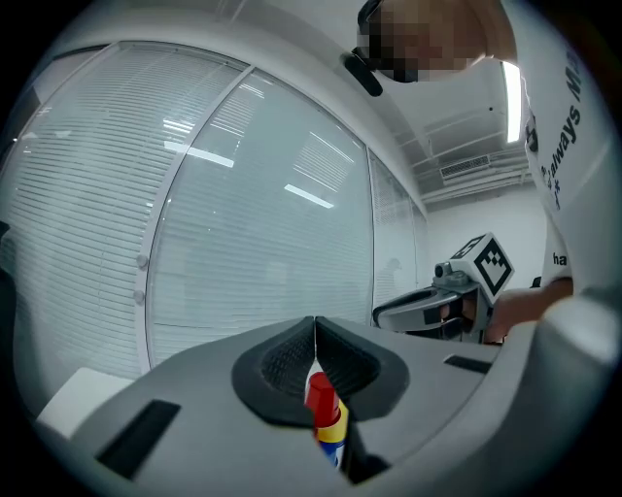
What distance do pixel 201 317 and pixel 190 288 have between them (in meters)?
0.095

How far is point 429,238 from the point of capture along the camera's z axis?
2.377m

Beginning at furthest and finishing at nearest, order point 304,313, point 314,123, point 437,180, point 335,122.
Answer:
point 437,180 > point 335,122 > point 314,123 > point 304,313

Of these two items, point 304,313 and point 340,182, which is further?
point 340,182

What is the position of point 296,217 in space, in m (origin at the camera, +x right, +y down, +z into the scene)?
(-0.062, -0.118, 0.610)

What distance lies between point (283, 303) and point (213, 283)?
0.257 m

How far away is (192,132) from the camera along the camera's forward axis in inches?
14.29

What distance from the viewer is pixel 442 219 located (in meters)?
2.288

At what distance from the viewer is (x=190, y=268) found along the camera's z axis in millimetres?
360

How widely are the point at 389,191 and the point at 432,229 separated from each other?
6.590 feet

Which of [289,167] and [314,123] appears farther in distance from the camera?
[314,123]

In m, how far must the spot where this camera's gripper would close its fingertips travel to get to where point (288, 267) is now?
0.462

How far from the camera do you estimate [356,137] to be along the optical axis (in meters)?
1.030

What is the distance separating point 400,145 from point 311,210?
244.1 cm

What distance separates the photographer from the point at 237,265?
1.482ft

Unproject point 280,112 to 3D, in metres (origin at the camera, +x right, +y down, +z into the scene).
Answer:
(-0.166, -0.712, 0.610)

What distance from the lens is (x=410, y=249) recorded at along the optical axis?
4.831ft

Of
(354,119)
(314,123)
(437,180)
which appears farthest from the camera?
(437,180)

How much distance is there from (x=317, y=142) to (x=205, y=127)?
22.73 inches

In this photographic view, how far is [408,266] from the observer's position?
4.544 ft

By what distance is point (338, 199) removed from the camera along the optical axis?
2.565ft

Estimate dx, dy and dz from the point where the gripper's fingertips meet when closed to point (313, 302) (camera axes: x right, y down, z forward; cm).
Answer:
(0.0, 19.1, 49.8)

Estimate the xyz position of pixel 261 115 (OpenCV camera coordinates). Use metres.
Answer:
(-0.237, -0.622, 0.544)

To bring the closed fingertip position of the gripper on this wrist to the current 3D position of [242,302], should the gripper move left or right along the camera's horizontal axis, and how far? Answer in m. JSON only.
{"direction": "left", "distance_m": 0.238}

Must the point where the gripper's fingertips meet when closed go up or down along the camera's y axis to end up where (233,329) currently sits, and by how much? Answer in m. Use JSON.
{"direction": "down", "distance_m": 0.223}

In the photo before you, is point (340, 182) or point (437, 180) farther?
point (437, 180)

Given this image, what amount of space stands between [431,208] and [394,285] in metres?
2.493
